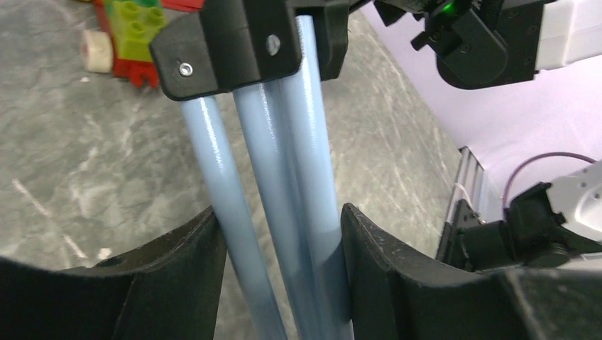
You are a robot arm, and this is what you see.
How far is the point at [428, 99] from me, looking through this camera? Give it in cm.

~64.6 centimetres

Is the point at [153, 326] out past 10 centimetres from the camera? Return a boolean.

False

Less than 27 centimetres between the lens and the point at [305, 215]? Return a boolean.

True

